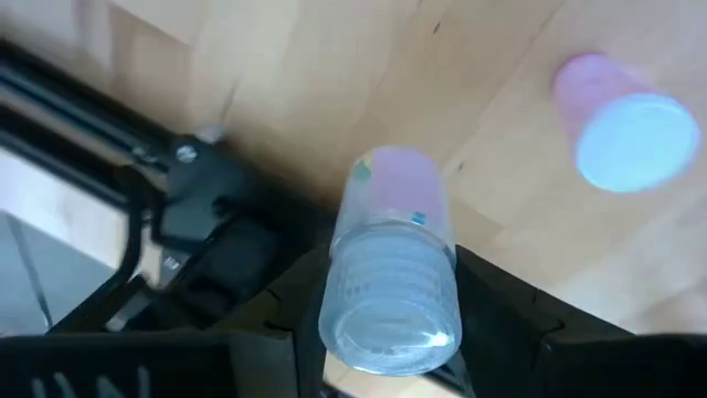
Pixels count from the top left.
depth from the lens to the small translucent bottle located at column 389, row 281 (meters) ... 0.077
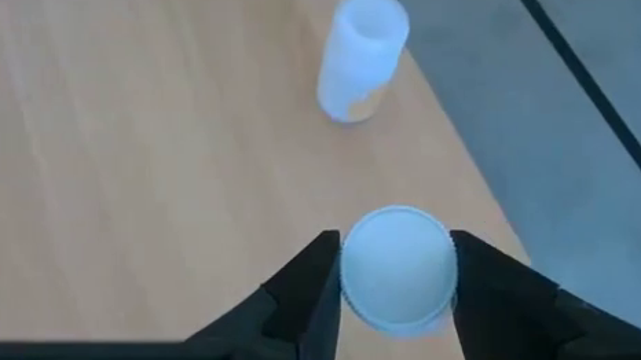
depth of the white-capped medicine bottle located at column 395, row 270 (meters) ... 0.094
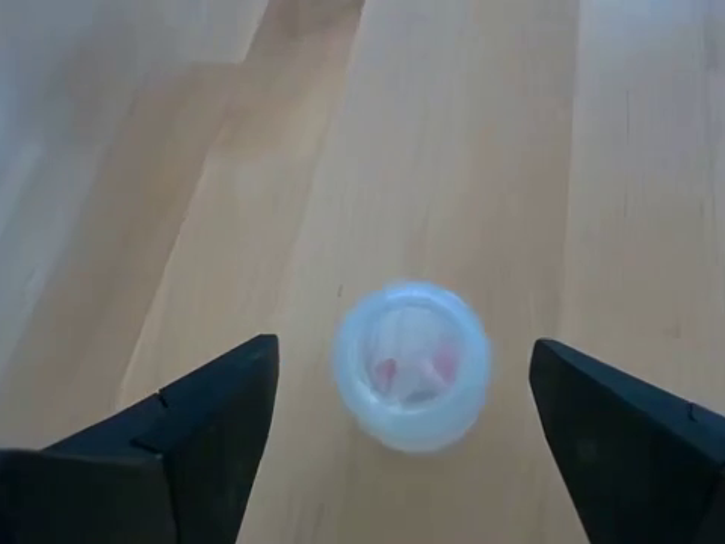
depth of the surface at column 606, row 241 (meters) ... 0.163
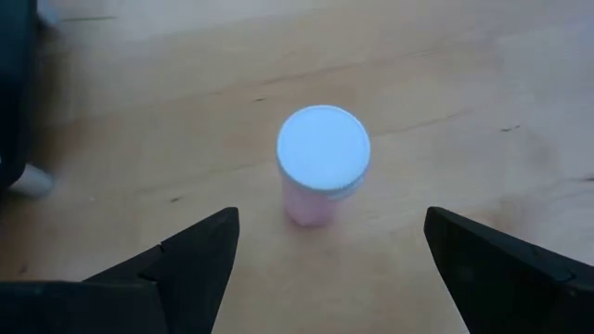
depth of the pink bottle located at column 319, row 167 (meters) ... 0.083
